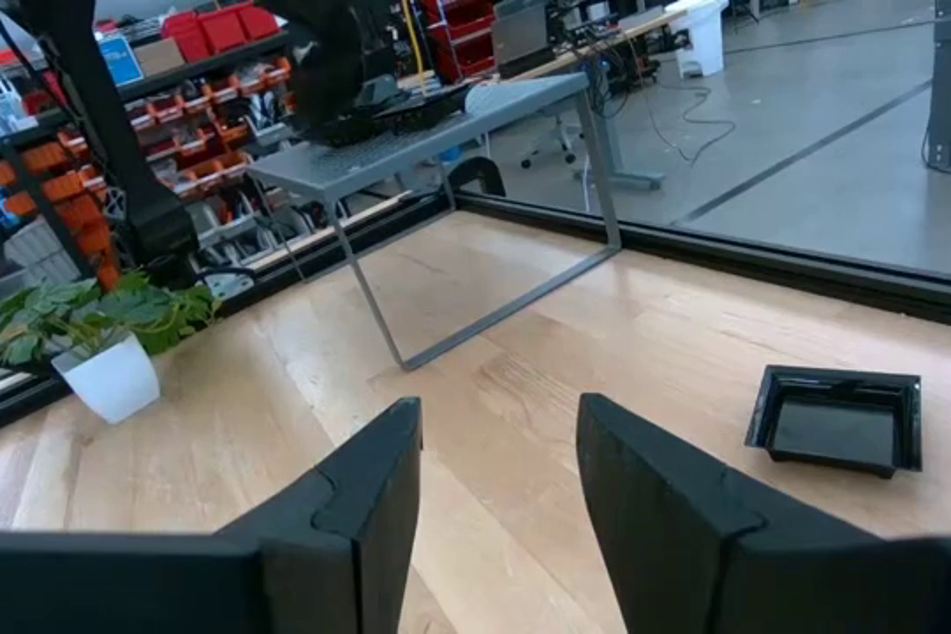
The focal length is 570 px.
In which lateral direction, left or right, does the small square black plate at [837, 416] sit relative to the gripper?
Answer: right
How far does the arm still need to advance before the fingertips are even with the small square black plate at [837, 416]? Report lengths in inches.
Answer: 5.4
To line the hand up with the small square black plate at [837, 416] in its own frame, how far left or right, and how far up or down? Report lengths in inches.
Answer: right: 7.0 and down: 3.2
